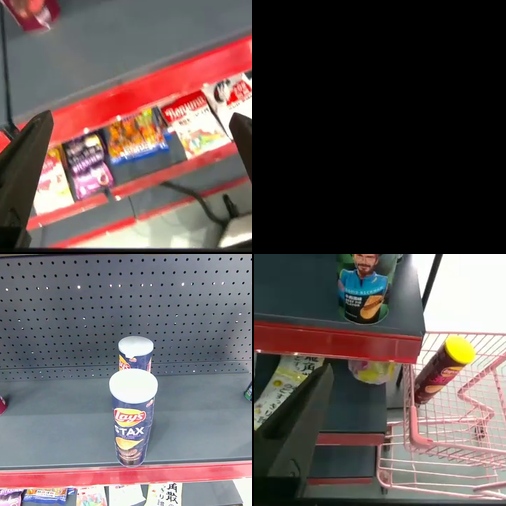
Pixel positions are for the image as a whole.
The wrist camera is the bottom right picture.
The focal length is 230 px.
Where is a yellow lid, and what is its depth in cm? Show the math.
Pixel: (460, 349)
Edge pixels: (448, 337), (472, 361)
Size in pixels = sqrt((472 - 448)**2 + (361 - 337)**2) = 34 px
True size ~ 6.5 cm
Distance = focal length * true size / size in pixels = 230 * 6.5 / 34 = 44.0 cm
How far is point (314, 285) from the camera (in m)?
0.296
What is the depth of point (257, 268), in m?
0.296
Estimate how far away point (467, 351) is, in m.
0.444
